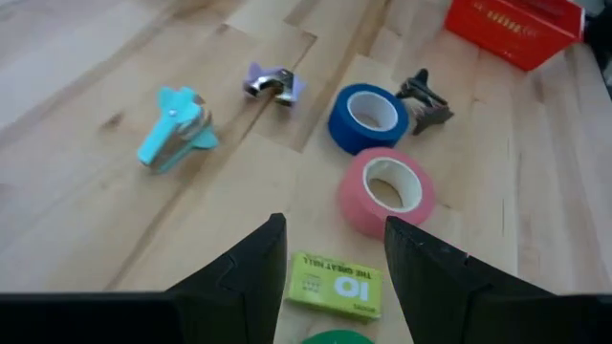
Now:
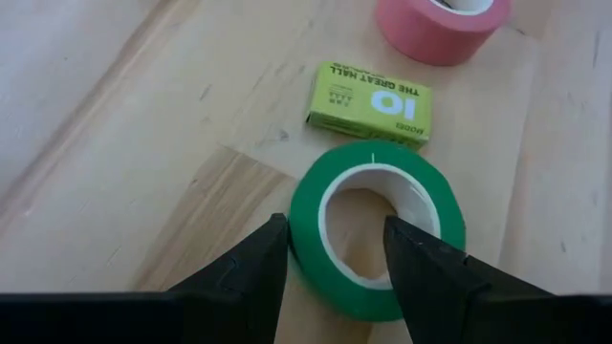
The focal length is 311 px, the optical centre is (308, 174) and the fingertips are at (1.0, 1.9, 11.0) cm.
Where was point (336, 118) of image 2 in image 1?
[308, 302]
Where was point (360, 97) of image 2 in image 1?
[326, 284]
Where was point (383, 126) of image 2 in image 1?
[344, 307]
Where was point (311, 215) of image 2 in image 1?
out of view
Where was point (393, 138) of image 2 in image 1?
[352, 316]
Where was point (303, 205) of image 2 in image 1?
out of view
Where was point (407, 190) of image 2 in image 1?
out of view
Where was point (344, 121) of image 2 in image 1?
[315, 305]
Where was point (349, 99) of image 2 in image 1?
[318, 286]
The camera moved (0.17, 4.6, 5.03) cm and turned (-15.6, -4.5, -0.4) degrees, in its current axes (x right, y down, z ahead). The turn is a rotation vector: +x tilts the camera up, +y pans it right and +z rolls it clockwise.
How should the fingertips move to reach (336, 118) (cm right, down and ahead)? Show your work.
In image 1: (308, 302)
Lens distortion: small
Without the rotation = (308, 302) rotated by (15.6, 4.5, 0.4) degrees = (331, 211)
Disparity in y = 211 - 118 = 93 px
Pixels from centre = 211 - 174 = 37 px
Depth = (focal length × move down - pixels from centre × move ahead) / disparity = (311 × 4.6 - 37 × 5.03) / 93 = (1430.6 - 186.11) / 93 = 1244.49 / 93 = 13.4 cm
Right of the camera = (x - centre x) × depth / focal length = (336 - 308) × 13.4 / 311 = 1.2 cm
Down from the camera = (y - centre y) × depth / focal length = (118 - 174) × 13.4 / 311 = -2.4 cm
Offset = (right, down, depth) - fingertips = (1.2, -2.4, 13.4) - (1.0, 1.9, 11.0) = (0.2, -4.3, 2.4) cm
Would the fingertips close on that exact spot? no
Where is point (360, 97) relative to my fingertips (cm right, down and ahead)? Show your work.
In image 1: (326, 284)
Lens distortion: small
Without the rotation = (326, 284) rotated by (15.6, 4.5, 0.4) degrees = (349, 196)
Disparity in y = 196 - 97 = 99 px
Pixels from centre = 196 - 174 = 22 px
Depth = (focal length × move down - pixels from centre × move ahead) / disparity = (311 × 4.6 - 22 × 5.03) / 99 = (1430.6 - 110.66) / 99 = 1319.94 / 99 = 13.3 cm
Right of the camera = (x - centre x) × depth / focal length = (360 - 308) × 13.3 / 311 = 2.2 cm
Down from the camera = (y - centre y) × depth / focal length = (97 - 174) × 13.3 / 311 = -3.3 cm
Offset = (right, down, depth) - fingertips = (2.2, -3.3, 13.3) - (1.0, 1.9, 11.0) = (1.2, -5.2, 2.3) cm
Would the fingertips close on that exact spot? no
